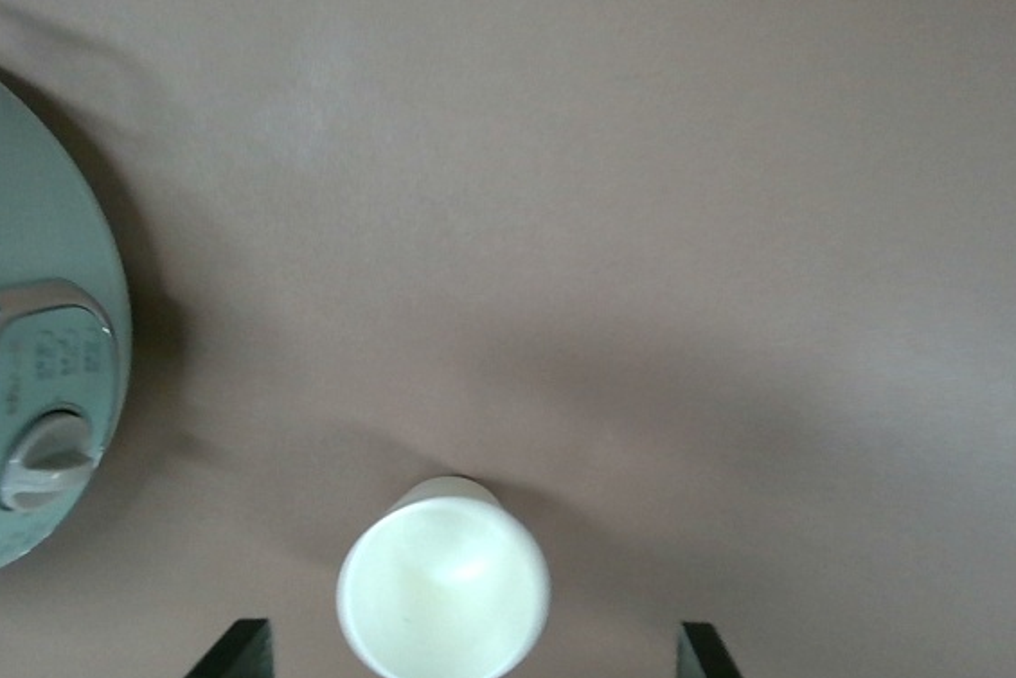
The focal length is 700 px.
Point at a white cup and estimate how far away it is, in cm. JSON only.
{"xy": [443, 596], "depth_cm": 27.3}
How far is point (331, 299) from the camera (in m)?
0.329
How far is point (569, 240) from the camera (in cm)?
32.4
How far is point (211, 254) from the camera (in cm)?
32.6
